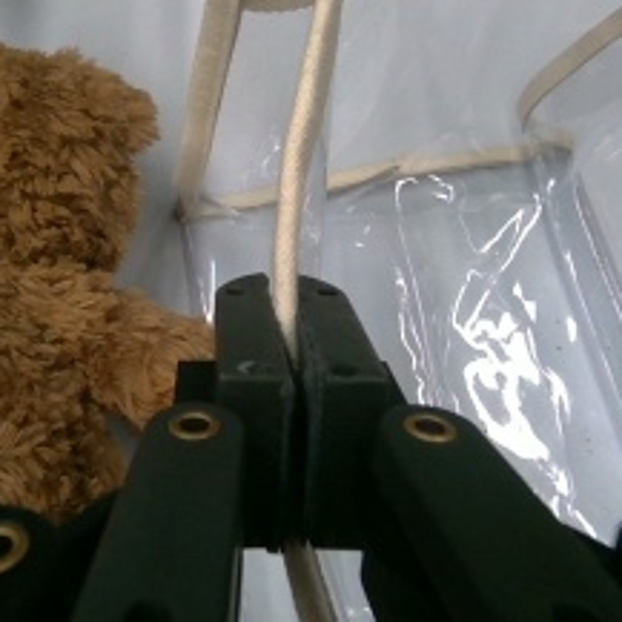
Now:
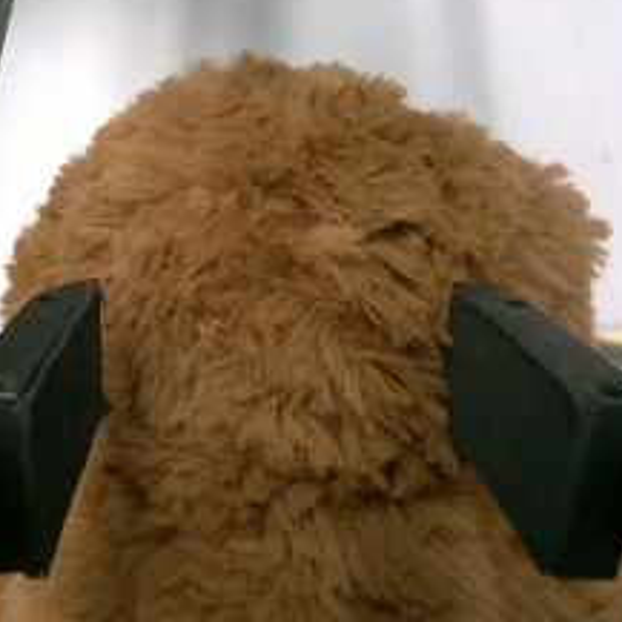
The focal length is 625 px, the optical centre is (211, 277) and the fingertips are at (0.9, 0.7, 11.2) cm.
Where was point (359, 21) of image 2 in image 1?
[98, 5]
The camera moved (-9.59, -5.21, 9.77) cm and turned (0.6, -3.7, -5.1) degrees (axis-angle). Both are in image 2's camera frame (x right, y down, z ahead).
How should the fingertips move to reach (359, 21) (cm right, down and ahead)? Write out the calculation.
Same point in image 1: (98, 5)
Lens distortion: small
Corrected for the turn = (98, 5) rotated by (-0.6, 3.7, 5.1) degrees = (164, 8)
Shift in x = 164 - 359 = -195 px
Pixels from centre = 164 - 211 = -47 px
Depth = (focal length * move right - pixels from centre * move ahead) / shift = (625 * (-9.59) - (-47) * 9.77) / (-195) = (-5993.75 - (-459.19)) / (-195) = -5534.56 / (-195) = 28.4 cm
Right of the camera = (x - centre x) * depth / focal length = (359 - 211) * 28.4 / 625 = 6.7 cm
Down from the camera = (y - centre y) * depth / focal length = (21 - 277) * 28.4 / 625 = -11.6 cm
From the fingertips = (right, down, depth) - fingertips = (6.7, -11.6, 28.4) - (0.9, 0.7, 11.2) = (5.8, -12.3, 17.2) cm
Would the fingertips close on that exact spot? no
